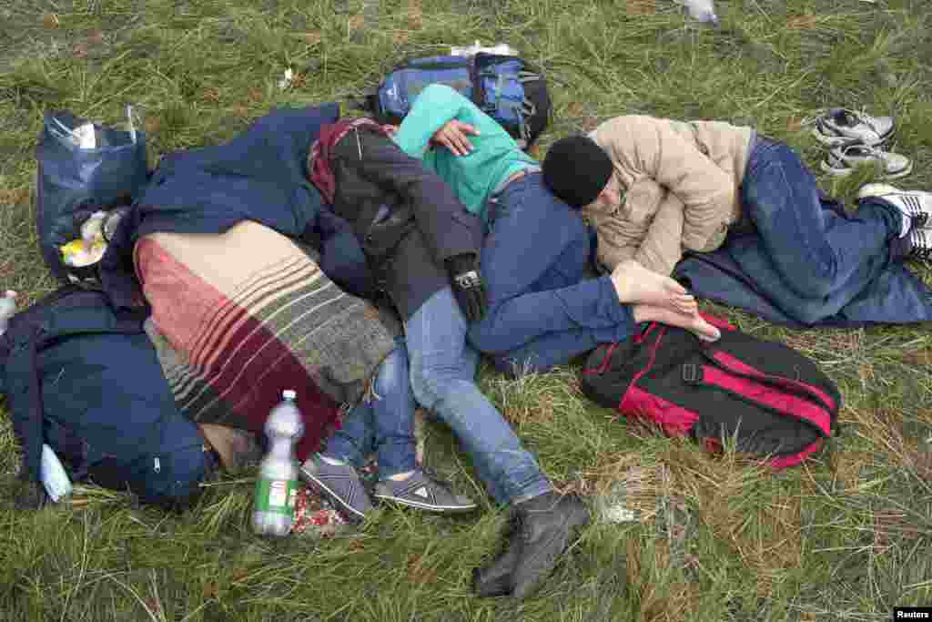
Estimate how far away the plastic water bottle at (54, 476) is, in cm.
285.2
